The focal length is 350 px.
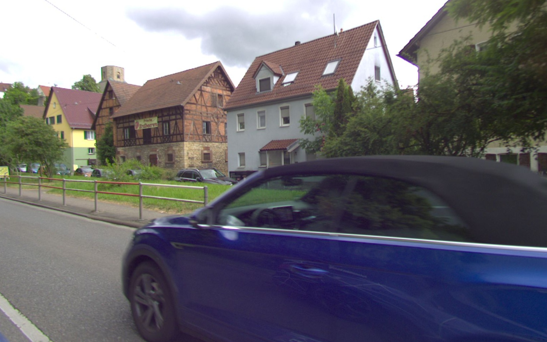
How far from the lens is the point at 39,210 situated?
38.7ft

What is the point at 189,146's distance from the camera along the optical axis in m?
32.4

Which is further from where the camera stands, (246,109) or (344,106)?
(246,109)

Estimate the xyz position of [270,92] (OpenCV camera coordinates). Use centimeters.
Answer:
(-27, -544, 2468)

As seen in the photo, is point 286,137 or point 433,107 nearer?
point 433,107

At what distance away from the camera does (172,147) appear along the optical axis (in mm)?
32854

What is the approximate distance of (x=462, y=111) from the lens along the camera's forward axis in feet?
21.8

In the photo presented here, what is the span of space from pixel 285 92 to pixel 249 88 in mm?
4646

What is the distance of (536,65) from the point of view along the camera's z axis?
5.01 m

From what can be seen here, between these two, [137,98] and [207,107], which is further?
[137,98]

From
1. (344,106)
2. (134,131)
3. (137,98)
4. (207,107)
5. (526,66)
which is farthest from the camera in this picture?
(137,98)

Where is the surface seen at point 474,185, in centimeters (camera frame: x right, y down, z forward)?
(99, 7, 176)

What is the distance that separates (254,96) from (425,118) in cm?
1969

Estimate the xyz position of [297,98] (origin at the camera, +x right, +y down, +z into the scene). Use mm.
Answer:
(1549, -4623, 22585)

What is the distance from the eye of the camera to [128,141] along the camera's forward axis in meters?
37.3

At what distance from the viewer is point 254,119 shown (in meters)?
25.5

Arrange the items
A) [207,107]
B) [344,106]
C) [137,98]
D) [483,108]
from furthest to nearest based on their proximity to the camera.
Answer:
[137,98], [207,107], [344,106], [483,108]

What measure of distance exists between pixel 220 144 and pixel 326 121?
57.9 feet

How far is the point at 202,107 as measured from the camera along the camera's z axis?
111 feet

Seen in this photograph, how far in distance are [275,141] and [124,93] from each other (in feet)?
93.0

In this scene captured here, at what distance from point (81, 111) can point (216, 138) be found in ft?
122

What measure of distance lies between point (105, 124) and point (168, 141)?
12.3 meters

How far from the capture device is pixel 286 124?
78.0 ft
